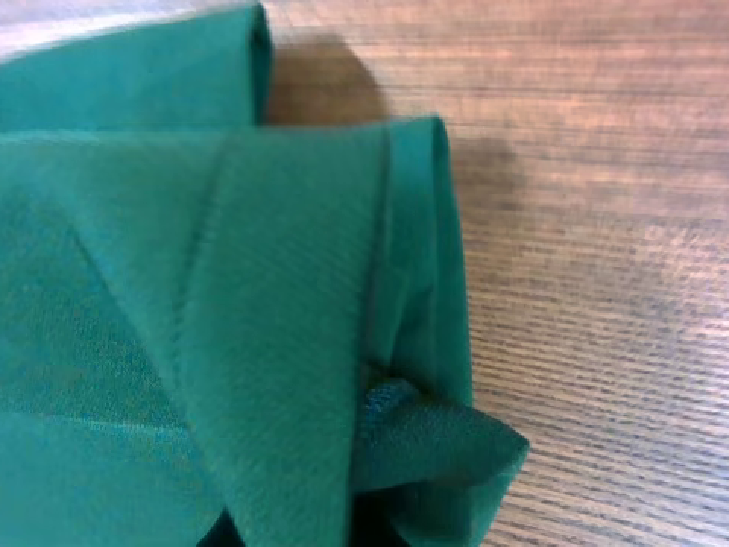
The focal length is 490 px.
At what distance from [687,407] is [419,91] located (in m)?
0.092

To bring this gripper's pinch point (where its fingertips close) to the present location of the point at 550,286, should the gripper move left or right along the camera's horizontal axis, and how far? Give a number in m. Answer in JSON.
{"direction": "right", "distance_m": 0.052}

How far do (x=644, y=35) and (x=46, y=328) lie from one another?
15.5cm

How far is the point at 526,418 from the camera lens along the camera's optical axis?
4.63 inches

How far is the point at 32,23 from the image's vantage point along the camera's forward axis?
0.157 metres

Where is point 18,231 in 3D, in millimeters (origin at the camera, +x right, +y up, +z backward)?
(-85, 10, -112)

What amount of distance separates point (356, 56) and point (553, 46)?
47 millimetres

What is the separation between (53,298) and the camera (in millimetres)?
115

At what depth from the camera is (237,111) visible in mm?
122

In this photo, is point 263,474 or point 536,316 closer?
point 263,474

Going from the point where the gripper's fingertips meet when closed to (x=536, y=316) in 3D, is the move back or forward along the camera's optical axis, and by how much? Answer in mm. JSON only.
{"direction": "forward", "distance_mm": 23}

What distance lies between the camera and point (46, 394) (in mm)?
125

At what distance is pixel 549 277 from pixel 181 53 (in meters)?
0.106

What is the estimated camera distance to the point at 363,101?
12.7 cm

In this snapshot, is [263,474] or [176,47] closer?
[263,474]

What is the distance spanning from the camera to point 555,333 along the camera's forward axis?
116 mm

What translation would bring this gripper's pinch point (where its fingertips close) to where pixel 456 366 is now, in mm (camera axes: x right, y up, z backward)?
(31, 14, -19)

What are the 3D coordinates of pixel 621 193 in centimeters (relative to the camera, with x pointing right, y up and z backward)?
(5.5, 1.7, -11.3)

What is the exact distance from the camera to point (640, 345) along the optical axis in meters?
0.112

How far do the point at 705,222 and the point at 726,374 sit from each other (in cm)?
3.1

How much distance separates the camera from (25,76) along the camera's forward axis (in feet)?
0.449

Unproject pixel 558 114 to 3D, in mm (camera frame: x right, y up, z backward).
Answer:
(43, 36, -116)

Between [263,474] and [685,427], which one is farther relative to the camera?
[685,427]

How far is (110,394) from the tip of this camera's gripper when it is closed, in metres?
0.061
